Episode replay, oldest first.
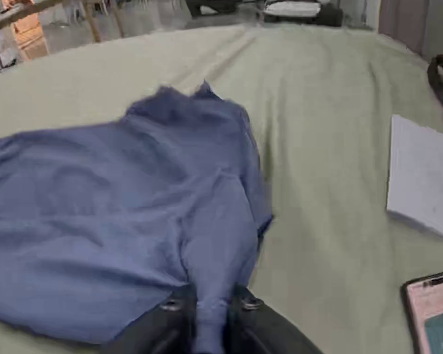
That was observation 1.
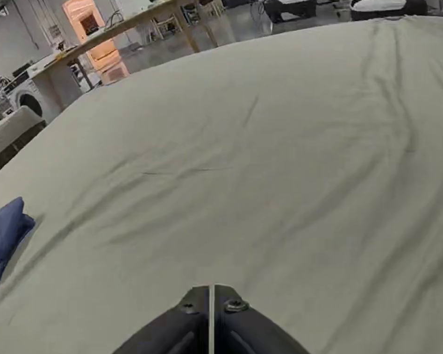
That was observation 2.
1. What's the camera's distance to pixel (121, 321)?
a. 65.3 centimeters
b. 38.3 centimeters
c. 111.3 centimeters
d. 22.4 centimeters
d. 22.4 centimeters
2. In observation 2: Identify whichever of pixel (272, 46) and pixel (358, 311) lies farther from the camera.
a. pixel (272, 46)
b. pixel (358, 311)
a. pixel (272, 46)
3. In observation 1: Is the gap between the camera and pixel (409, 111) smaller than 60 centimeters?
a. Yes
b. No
a. Yes
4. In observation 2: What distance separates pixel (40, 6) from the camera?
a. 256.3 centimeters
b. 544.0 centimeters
b. 544.0 centimeters
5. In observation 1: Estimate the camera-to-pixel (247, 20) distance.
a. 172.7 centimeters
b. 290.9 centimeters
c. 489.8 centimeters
b. 290.9 centimeters
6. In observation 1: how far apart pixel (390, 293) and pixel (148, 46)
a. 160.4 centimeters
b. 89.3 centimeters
b. 89.3 centimeters
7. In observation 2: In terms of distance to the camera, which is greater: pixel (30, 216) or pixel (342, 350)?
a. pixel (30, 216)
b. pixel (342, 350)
a. pixel (30, 216)
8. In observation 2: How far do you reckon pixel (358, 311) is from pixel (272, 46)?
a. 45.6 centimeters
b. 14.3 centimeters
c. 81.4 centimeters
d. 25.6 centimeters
c. 81.4 centimeters
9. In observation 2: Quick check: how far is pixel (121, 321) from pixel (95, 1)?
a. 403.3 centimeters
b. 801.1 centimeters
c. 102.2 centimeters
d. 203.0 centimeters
b. 801.1 centimeters
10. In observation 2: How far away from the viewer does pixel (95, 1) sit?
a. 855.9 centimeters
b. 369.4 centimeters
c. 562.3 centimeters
c. 562.3 centimeters
